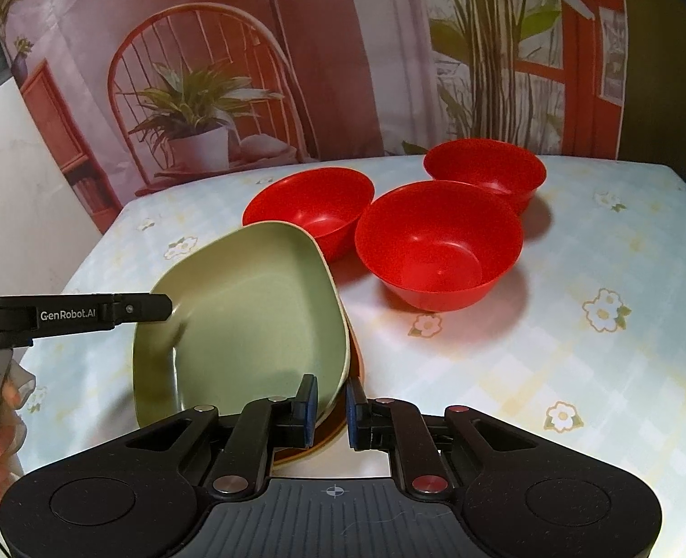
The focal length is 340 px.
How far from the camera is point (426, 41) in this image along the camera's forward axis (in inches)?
14.79

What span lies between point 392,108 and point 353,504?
520mm

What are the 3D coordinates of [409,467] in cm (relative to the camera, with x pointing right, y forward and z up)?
(1.3, 5.9, -3.7)

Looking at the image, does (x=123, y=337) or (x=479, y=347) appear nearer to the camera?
(x=479, y=347)

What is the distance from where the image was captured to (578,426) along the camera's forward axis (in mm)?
157

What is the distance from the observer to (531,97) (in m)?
0.379

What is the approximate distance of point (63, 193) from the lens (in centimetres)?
78.9

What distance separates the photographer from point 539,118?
396 mm

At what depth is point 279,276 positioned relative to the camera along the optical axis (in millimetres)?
209

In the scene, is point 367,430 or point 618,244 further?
point 618,244

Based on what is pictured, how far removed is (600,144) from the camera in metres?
0.384

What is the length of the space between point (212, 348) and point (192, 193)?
1.302 feet

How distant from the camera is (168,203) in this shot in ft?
1.631

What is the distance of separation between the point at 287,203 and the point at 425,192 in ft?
0.460

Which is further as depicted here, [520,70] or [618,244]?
[520,70]

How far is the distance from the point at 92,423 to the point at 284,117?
0.509 m

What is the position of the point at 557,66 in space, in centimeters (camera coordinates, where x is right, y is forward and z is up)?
(30.0, 33.3, 30.4)
